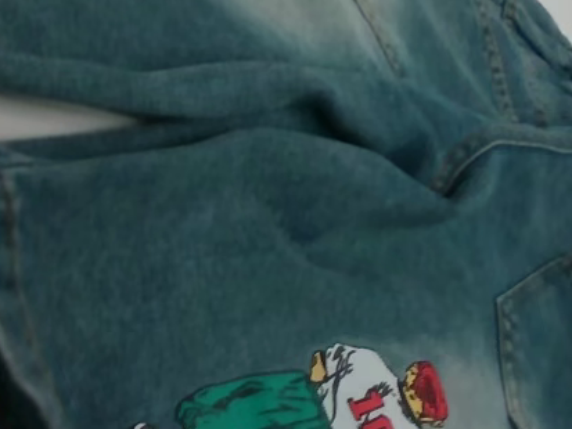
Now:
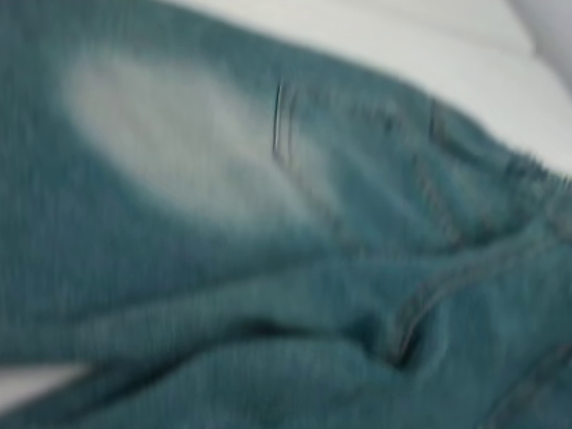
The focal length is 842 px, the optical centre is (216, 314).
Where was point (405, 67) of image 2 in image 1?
out of view
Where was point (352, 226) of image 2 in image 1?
[416, 79]
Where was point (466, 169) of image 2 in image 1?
[532, 55]
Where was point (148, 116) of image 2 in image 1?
out of view
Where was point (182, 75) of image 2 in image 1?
out of view
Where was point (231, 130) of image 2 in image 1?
out of view
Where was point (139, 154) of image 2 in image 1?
out of view
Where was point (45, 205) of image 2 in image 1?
out of view
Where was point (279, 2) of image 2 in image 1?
out of view
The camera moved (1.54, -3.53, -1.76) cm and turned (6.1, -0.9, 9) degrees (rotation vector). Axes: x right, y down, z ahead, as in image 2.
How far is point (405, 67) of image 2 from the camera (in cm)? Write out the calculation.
In image 1: out of view, so can't triangulate
Depth by eye ≈ 56.8 cm
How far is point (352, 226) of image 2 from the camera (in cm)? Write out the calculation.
In image 1: (416, 79)
Lens distortion: small
Corrected for the turn = (416, 79) rotated by (-6.1, 0.9, -9) degrees = (393, 144)
Parallax in y = 144 − 226 = -82 px
Pixels from centre = 144 − 314 = -170 px
Depth = (focal length × move down − pixels from centre × move ahead) ÷ parallax = (842 × (-3.53) − (-170) × (-1.76)) ÷ (-82) = (-2972.26 − 299.2) ÷ (-82) = -3271.46 ÷ (-82) = 39.9 cm
